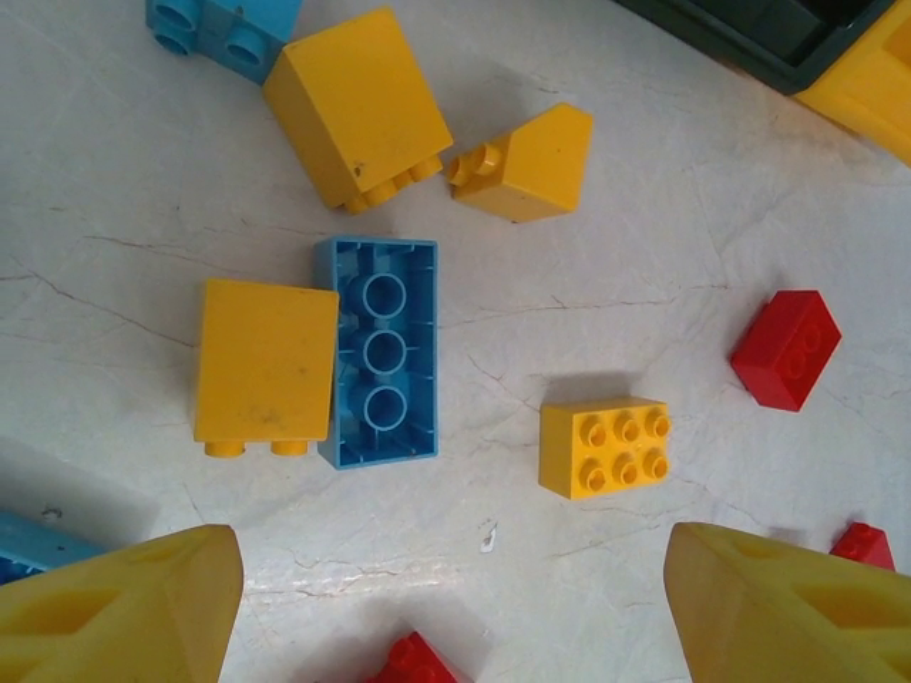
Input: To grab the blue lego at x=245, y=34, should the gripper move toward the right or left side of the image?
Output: Left
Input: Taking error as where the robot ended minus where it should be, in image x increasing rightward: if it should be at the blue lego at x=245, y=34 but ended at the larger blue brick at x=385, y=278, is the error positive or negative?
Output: Positive
